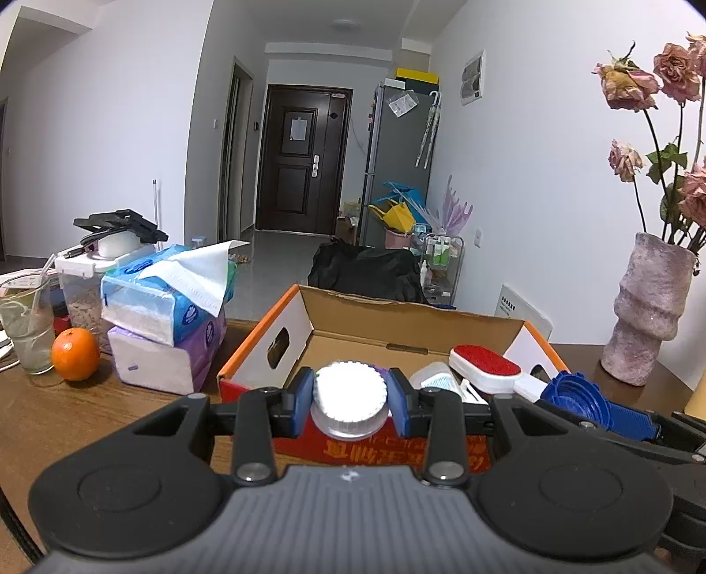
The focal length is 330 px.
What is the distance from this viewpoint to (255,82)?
339.9cm

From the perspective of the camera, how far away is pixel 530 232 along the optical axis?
4.002 ft

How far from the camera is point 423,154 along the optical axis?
270.3 cm

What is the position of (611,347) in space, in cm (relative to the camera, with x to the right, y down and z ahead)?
(45.1, 9.1, 43.5)

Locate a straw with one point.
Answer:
[41, 282]

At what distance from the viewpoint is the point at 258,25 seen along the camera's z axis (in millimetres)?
2832

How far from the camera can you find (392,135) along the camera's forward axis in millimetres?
2629

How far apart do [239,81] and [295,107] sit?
1.054 m

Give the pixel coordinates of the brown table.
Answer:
(66, 415)

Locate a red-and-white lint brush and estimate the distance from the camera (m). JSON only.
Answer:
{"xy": [487, 367], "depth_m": 0.341}

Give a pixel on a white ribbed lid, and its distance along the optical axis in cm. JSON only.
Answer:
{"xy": [350, 393], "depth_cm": 14.3}

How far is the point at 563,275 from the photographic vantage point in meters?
0.983

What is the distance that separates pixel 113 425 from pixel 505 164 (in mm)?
1734

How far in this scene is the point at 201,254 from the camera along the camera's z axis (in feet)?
1.051

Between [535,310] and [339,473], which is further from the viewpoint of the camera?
[535,310]

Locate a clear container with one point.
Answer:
(434, 380)

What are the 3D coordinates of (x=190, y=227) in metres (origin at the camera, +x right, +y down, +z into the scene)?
(-1.350, -0.564, 2.506)

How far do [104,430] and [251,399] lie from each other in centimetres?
26.1

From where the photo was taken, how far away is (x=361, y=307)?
445 mm

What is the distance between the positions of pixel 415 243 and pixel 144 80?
99.65 inches

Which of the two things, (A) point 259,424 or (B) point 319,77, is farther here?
(B) point 319,77

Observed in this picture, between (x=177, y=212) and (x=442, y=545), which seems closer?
(x=442, y=545)

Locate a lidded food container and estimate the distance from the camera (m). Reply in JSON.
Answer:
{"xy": [81, 287], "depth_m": 0.298}
